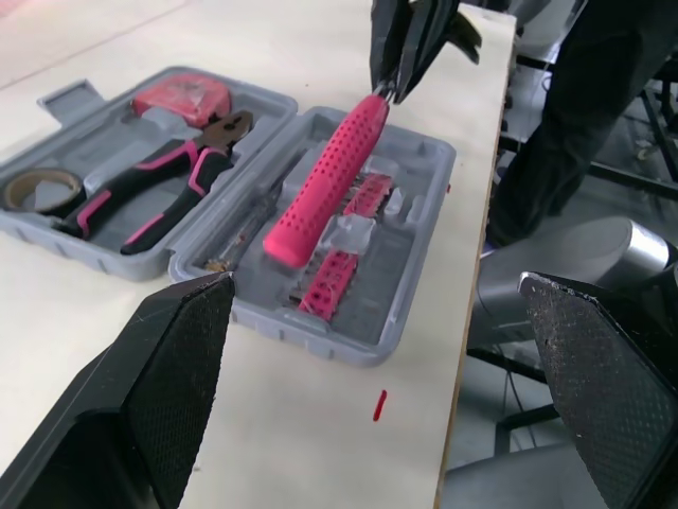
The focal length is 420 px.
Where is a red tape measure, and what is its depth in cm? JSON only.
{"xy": [180, 98], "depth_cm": 31.1}
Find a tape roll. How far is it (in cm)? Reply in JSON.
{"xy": [42, 189], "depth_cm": 23.7}
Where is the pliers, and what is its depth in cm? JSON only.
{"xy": [129, 188], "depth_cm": 24.2}
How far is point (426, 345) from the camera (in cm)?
21.9
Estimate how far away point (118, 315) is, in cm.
19.9
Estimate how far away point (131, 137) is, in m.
0.284
